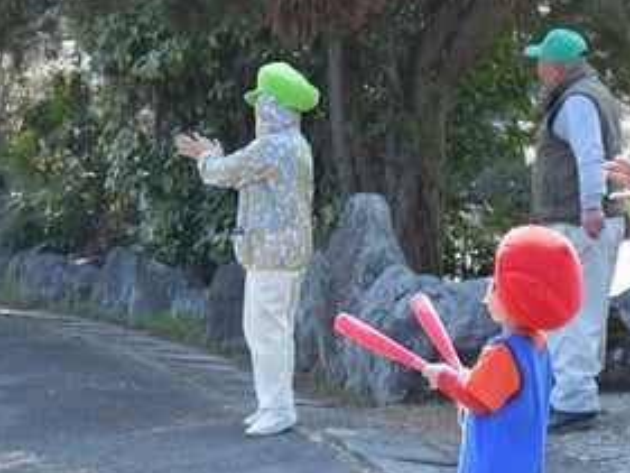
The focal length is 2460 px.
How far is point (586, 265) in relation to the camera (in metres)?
11.8

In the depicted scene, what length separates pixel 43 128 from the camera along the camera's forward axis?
79.1 feet

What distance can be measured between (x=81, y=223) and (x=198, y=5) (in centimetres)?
651

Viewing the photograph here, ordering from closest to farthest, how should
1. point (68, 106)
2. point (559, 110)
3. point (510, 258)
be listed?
point (510, 258) → point (559, 110) → point (68, 106)

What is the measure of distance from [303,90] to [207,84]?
7.31m

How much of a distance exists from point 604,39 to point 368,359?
16.0ft

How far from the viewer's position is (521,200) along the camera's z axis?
18419 mm

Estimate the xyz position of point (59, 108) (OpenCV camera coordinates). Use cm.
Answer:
(-247, -123, 2368)

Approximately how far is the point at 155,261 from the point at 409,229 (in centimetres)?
305

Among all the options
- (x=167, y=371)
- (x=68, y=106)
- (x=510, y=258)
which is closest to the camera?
(x=510, y=258)

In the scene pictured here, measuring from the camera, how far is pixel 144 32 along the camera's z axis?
19.5 metres

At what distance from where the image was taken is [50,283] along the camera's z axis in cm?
2144

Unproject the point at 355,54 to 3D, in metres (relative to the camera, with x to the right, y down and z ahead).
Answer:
(0.28, -1.26, 17.22)

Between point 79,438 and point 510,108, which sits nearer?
point 79,438

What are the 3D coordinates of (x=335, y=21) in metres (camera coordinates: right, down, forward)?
(0.12, -1.35, 15.50)

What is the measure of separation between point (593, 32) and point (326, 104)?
1921 mm

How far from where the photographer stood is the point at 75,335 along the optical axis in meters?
17.2

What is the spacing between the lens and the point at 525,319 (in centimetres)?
750

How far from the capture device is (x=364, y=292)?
14.0 meters

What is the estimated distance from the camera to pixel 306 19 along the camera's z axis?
15332 millimetres

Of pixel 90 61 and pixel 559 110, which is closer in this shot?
pixel 559 110

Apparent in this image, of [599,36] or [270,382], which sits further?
[599,36]

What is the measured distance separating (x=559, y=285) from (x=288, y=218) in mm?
4566
